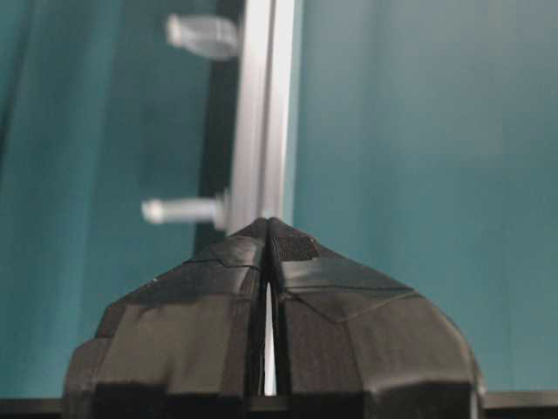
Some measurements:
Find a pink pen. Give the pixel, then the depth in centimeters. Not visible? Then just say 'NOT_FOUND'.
NOT_FOUND
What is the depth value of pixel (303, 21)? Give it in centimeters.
38.9 centimetres.
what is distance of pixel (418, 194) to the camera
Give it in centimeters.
36.6 centimetres.
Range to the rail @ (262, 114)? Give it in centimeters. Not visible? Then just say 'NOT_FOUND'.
34.3 centimetres.
